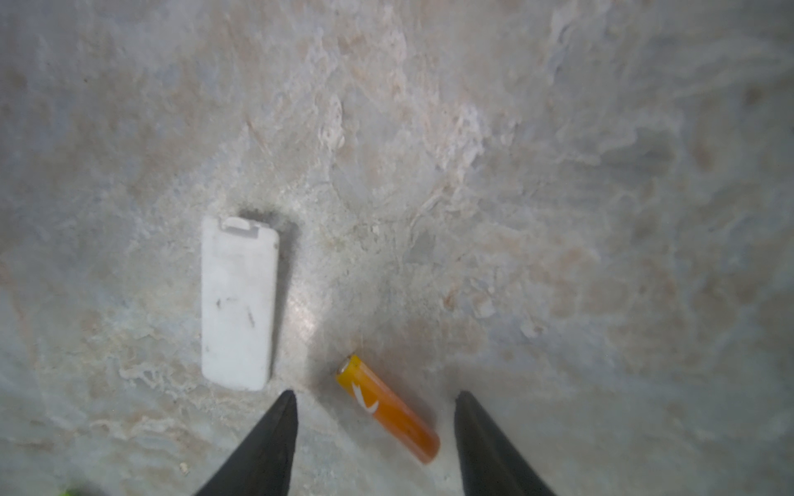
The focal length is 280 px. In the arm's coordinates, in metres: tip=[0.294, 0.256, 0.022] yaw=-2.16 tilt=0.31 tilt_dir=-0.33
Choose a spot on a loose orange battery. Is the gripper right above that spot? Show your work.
Loose orange battery: pixel (387, 408)
Spot straight below the gripper: (372, 407)
Offset right in the picture ≈ 0.005 m
Offset up in the picture ≈ 0.000 m
Picture right, in the arm's axes = (cos(yaw), sin(yaw)) = (cos(-2.16), sin(-2.16)) = (-0.556, -0.831)
Picture up, in the arm's axes = (-sin(yaw), cos(yaw)) = (0.831, -0.556)
Move = offset right × picture right + offset up × picture up = 0.005 × (-0.556, -0.831) + 0.000 × (0.831, -0.556) = (-0.003, -0.004) m
Goal = tip + move = (0.294, 0.256) + (-0.003, -0.004) = (0.291, 0.252) m
Distance to move = √((-0.003)² + (-0.004)²) = 0.005 m
Lined up (within 0.02 m)? 0.005 < 0.02, so yes
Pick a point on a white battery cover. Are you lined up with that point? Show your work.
White battery cover: pixel (238, 301)
Spot straight below the gripper: (372, 407)
Offset right in the picture ≈ -0.044 m
Offset up in the picture ≈ 0.034 m
Picture right, in the arm's axes = (cos(yaw), sin(yaw)) = (cos(-2.16), sin(-2.16)) = (-0.556, -0.831)
Picture up, in the arm's axes = (-sin(yaw), cos(yaw)) = (0.831, -0.556)
Move = offset right × picture right + offset up × picture up = -0.044 × (-0.556, -0.831) + 0.034 × (0.831, -0.556) = (0.053, 0.018) m
Goal = tip + move = (0.294, 0.256) + (0.053, 0.018) = (0.347, 0.274) m
Distance to move = √(0.053² + 0.018²) = 0.056 m
Lined up (within 0.02 m)? 0.056 ≥ 0.02, so no
